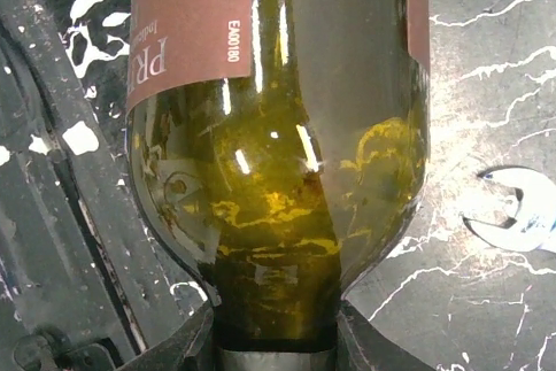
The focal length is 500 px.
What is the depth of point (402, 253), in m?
0.28
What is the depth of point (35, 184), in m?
0.30
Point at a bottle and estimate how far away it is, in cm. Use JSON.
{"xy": [278, 59], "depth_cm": 9.2}
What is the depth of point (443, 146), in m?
0.26
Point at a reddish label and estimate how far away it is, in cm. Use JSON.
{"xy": [191, 38], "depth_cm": 9.4}
